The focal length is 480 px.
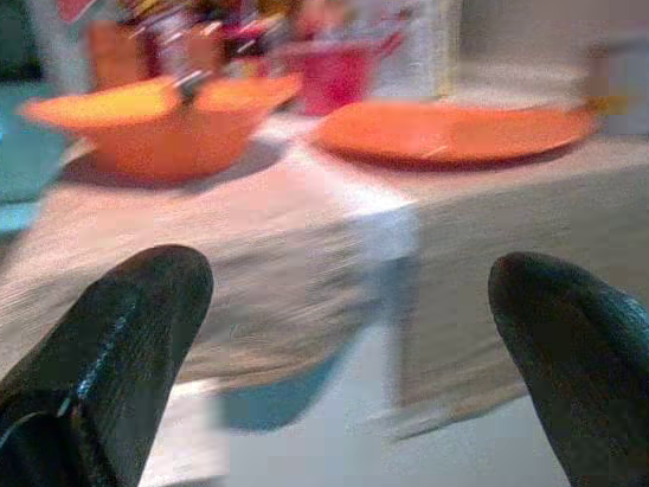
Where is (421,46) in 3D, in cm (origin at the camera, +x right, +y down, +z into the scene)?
(12.5, -25.5, 62.0)

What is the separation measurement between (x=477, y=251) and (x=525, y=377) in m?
0.243

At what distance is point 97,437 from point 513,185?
30.5cm

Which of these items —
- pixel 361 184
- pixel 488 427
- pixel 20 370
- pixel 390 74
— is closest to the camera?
pixel 20 370

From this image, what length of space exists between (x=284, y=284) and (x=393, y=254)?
0.237 ft

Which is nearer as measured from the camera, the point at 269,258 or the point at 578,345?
the point at 578,345

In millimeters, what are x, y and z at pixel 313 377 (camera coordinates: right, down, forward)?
(-8, 94, 345)

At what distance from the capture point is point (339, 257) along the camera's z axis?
11.07 inches

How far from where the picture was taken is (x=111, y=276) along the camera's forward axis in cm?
7.6

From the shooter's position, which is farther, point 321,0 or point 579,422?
point 321,0

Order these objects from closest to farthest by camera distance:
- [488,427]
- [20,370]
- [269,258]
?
[20,370] < [269,258] < [488,427]

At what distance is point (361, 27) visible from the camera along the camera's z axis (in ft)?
2.105

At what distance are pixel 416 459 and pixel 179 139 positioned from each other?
13.21 inches

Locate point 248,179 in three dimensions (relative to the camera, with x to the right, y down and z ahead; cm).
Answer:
(-5.5, -4.6, 34.6)

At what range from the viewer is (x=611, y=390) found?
0.221 ft

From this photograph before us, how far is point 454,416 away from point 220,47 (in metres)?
0.493

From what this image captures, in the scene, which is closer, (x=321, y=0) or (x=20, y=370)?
(x=20, y=370)

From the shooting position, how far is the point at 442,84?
666 millimetres

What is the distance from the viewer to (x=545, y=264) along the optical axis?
0.286 feet

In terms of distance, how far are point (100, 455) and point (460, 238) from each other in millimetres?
280

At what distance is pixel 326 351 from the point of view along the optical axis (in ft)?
0.995

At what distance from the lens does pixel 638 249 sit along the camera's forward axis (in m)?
0.395

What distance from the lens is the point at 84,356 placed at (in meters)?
0.060
